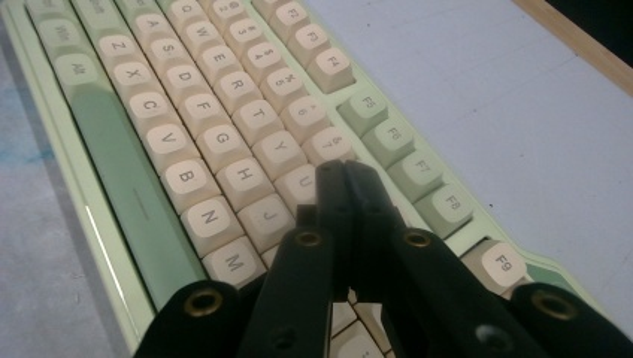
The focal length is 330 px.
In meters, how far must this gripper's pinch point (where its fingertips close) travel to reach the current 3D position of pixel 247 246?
0.038

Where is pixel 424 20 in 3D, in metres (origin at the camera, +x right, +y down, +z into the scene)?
(0.088, -0.129, 0.262)

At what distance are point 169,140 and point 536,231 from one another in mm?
194

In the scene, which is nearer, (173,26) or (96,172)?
(96,172)

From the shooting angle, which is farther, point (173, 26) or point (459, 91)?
point (459, 91)

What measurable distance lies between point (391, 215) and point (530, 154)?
0.589 feet

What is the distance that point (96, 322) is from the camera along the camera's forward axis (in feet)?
0.387

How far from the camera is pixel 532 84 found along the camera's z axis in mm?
249

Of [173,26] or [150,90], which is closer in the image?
[150,90]

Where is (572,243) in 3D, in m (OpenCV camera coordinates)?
(0.145, 0.037, 0.182)

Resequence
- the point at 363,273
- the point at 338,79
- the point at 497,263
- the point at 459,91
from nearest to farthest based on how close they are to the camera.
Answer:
the point at 363,273 → the point at 497,263 → the point at 338,79 → the point at 459,91

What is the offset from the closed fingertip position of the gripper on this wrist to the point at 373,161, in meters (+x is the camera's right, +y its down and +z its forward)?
(0.017, -0.014, 0.030)

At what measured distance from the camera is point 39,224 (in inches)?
5.13

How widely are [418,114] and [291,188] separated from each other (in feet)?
0.390

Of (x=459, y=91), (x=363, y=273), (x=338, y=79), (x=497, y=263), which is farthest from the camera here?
(x=459, y=91)

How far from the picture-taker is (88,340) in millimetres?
115

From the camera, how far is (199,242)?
112 millimetres

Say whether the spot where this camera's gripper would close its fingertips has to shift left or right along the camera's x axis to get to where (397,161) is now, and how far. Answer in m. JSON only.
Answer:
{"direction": "right", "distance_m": 0.026}

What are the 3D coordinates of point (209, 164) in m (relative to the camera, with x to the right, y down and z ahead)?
(-0.043, -0.006, 0.130)

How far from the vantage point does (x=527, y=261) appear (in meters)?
0.133

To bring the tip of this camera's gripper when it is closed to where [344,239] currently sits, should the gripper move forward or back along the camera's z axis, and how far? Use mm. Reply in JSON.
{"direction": "back", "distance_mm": 31}

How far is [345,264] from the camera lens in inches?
3.21

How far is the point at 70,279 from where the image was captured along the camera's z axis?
123 millimetres

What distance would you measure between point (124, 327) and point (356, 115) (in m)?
0.118

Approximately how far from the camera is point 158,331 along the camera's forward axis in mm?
53

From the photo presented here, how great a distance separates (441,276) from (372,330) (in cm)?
5.8

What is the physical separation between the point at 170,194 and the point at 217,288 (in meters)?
0.068
